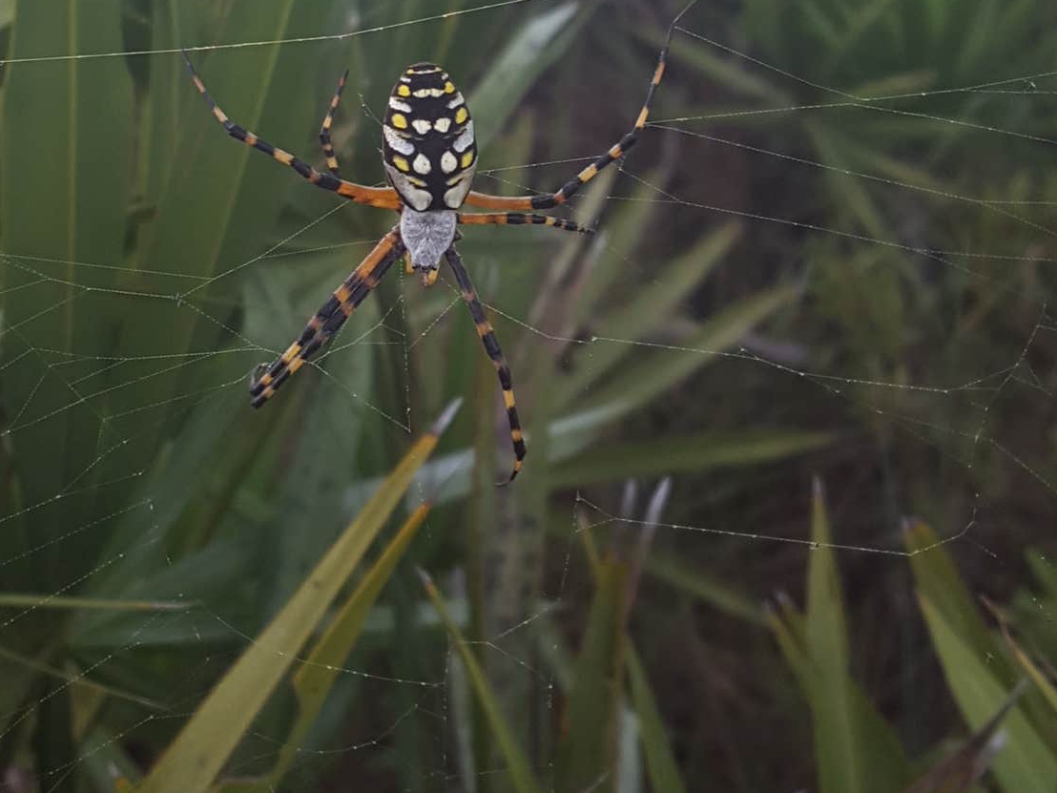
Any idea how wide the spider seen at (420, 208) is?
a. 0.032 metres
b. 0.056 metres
b.
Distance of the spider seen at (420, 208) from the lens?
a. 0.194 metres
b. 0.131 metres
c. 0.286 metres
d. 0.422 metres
c.
